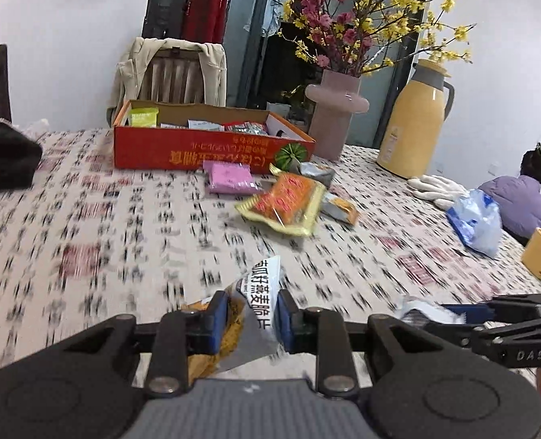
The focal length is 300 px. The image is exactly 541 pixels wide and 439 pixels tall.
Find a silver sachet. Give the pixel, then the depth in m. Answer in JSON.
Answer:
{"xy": [316, 173], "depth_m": 0.470}

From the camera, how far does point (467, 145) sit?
2360 mm

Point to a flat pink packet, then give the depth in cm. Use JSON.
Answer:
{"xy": [230, 175], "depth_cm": 42.4}

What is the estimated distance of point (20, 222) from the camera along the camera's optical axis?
250 millimetres

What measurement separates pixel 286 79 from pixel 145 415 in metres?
4.062

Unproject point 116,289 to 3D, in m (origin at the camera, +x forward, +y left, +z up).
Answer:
(0.221, 0.128, -0.058)

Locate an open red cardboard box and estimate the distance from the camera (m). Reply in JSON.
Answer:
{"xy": [194, 151], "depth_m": 0.434}

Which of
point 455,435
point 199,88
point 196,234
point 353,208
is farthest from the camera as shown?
point 199,88

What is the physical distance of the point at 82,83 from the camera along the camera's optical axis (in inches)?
55.26

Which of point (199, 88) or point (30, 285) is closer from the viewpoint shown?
point (30, 285)

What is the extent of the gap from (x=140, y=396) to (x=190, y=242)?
25.5 cm

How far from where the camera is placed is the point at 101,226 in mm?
286

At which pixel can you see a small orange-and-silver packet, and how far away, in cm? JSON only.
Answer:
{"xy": [340, 209], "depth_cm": 41.1}

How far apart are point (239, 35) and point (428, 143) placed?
1.784 metres

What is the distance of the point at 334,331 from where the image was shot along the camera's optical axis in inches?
3.42

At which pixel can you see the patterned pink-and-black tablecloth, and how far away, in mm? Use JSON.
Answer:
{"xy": [97, 239], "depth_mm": 268}

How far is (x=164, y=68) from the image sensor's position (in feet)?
3.886

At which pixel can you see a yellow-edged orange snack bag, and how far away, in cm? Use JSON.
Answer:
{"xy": [284, 207], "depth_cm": 36.6}

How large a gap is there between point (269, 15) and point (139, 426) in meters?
2.678

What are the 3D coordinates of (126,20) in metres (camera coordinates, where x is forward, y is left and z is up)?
(1.360, 0.849, 1.216)

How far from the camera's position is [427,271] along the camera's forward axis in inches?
13.90

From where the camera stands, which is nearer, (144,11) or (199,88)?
(199,88)

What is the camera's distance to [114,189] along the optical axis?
35.6cm
